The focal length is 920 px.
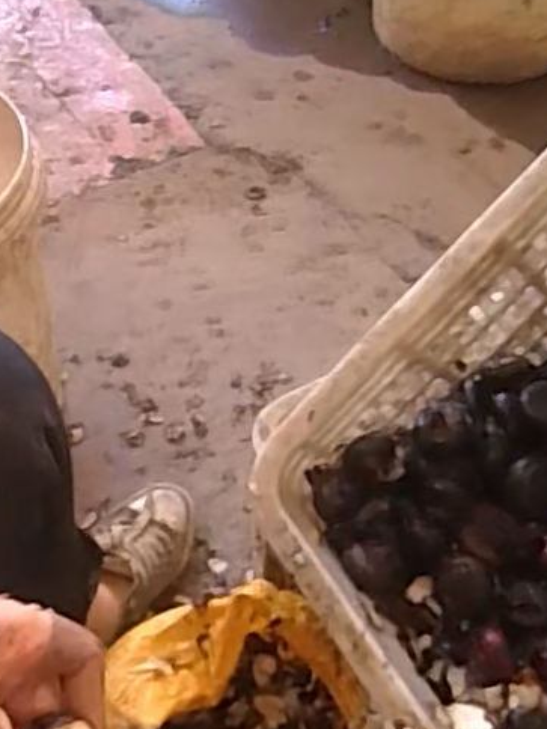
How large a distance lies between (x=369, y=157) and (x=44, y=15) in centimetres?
68.8

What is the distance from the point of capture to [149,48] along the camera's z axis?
158.8 centimetres

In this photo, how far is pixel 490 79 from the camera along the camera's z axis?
5.054 ft

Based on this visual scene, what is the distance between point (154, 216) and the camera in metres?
1.29

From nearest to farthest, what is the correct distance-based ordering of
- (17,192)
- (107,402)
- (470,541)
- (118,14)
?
(470,541), (17,192), (107,402), (118,14)

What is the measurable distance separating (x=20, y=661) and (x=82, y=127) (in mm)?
1154

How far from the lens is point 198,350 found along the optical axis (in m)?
1.14

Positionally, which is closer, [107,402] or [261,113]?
[107,402]

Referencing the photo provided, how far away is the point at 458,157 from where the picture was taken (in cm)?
142.0

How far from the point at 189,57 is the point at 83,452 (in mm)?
840

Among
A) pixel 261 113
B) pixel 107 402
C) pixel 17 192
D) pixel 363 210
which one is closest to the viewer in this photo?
pixel 17 192

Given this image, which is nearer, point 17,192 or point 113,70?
point 17,192

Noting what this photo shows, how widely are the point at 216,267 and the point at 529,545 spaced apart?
0.74 m

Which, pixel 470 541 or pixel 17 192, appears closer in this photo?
pixel 470 541

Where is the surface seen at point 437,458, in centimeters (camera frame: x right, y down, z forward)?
(10.3, 5.8, 59.9)

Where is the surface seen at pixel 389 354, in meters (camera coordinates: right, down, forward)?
(0.070, -0.007, 0.564)

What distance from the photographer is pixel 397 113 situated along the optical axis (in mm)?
1472

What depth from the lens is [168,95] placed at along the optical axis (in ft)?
4.95

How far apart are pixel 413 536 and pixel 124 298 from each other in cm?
70.5

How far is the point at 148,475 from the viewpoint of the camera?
102.3cm

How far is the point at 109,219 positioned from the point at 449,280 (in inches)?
32.37

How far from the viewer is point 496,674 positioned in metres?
0.53

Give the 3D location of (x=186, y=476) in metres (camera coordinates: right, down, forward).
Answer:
(-0.095, 0.119, 1.024)
